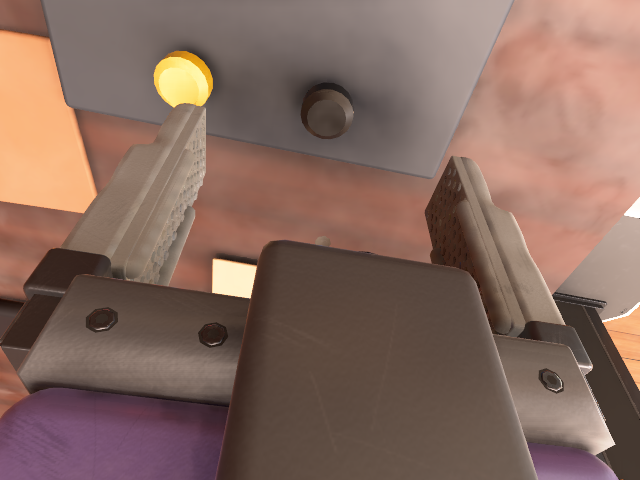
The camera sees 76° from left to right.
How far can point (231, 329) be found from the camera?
7.0 cm

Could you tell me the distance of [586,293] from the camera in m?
1.00

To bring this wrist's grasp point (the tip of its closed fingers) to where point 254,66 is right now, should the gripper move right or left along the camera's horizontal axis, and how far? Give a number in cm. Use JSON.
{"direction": "left", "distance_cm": 2.9}

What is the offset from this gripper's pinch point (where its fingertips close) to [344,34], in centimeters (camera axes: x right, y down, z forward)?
(0.8, -5.2, 0.7)

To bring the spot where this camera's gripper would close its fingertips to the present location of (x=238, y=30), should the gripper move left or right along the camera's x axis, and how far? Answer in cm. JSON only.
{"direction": "left", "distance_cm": 3.4}

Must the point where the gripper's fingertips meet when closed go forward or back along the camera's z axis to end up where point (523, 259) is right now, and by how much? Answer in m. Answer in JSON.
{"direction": "back", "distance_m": 0.041}

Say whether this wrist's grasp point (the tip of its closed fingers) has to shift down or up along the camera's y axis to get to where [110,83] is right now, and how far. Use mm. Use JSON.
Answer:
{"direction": "up", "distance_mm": 40}

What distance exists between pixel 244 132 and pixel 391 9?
3.23 inches

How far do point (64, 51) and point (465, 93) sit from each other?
0.560 ft

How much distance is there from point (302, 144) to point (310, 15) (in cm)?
5.6

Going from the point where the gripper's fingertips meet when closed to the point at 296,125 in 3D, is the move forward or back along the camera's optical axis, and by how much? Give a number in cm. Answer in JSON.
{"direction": "forward", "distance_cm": 3.4}

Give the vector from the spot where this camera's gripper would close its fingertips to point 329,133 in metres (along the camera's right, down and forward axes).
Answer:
(0.002, -0.016, 0.017)

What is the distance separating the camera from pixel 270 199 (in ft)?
0.76

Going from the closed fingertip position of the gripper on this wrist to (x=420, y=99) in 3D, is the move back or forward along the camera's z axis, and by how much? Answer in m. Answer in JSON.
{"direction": "forward", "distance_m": 0.022}

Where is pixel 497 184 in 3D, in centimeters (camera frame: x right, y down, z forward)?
(9.3, -2.9, 21.6)

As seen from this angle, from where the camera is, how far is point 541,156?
0.20 meters

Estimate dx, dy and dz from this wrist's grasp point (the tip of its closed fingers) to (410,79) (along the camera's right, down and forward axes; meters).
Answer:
(0.036, -0.038, 0.017)

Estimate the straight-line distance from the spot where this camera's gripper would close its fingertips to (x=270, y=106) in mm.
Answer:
49

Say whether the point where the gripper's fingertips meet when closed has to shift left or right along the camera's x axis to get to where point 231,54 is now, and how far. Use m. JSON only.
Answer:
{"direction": "left", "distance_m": 0.039}

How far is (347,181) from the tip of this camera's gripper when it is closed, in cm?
6.6
